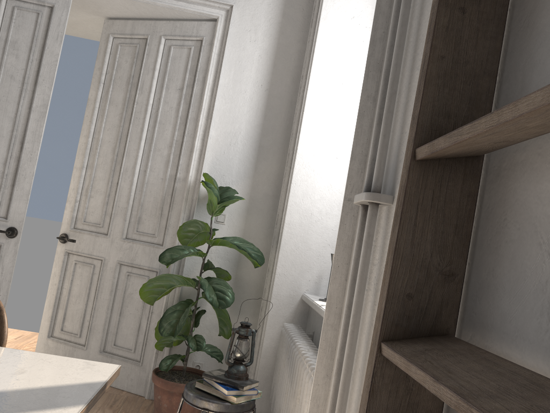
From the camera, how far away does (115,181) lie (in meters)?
3.71

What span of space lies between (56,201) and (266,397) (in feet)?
143

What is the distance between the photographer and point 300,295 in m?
3.15

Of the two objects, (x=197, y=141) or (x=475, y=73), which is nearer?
(x=475, y=73)

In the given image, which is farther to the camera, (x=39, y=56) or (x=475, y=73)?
(x=39, y=56)

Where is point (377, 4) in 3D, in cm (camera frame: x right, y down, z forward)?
(28, -57, 132)

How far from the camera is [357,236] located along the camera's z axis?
1088 millimetres

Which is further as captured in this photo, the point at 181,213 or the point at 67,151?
the point at 67,151

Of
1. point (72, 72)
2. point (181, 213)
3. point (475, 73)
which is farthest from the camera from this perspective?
point (72, 72)

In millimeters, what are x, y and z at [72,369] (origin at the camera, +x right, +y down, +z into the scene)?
(-565, 444, 1330)

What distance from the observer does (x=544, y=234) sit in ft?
1.64

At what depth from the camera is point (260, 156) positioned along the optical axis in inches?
140

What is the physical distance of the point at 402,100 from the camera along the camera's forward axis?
3.52 ft

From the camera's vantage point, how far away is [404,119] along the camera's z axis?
1.03 meters

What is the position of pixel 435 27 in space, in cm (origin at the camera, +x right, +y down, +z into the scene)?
(21, -24, 64)

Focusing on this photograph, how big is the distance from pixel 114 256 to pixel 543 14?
3.45 meters

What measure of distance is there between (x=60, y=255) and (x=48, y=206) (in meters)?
42.3

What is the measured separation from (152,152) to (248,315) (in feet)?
4.67

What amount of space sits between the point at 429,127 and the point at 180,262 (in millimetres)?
2984

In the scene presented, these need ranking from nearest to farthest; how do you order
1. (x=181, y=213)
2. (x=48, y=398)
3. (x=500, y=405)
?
1. (x=500, y=405)
2. (x=48, y=398)
3. (x=181, y=213)

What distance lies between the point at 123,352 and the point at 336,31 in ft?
9.03

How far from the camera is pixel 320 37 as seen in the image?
326cm

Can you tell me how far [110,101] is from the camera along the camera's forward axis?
3820 mm
